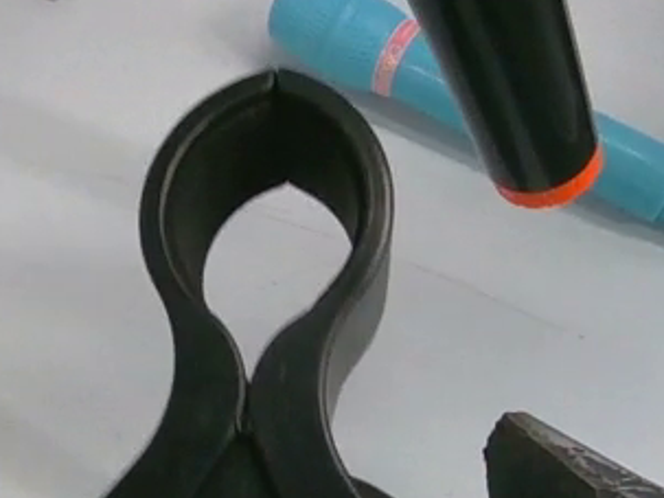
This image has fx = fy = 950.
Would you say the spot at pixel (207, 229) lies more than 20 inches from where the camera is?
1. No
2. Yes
1.
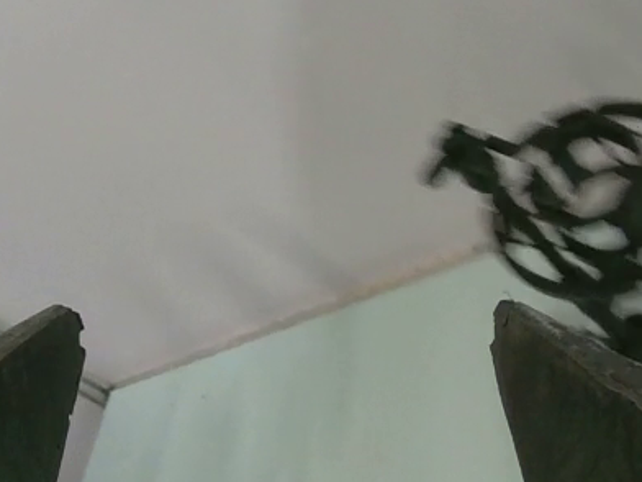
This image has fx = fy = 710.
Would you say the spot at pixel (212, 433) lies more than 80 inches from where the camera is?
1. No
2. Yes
1.
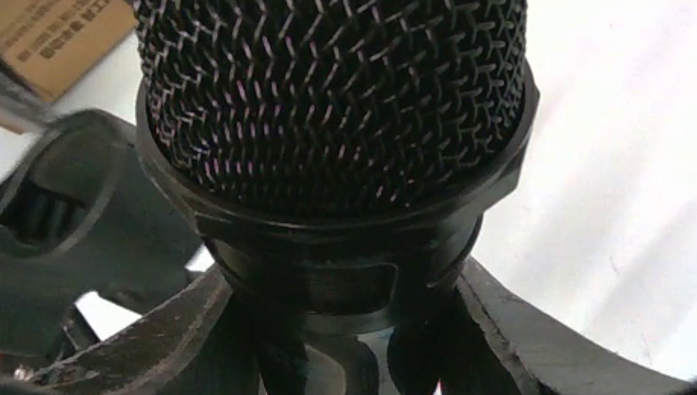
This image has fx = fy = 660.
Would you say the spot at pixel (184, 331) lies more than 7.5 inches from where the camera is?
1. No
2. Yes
1.
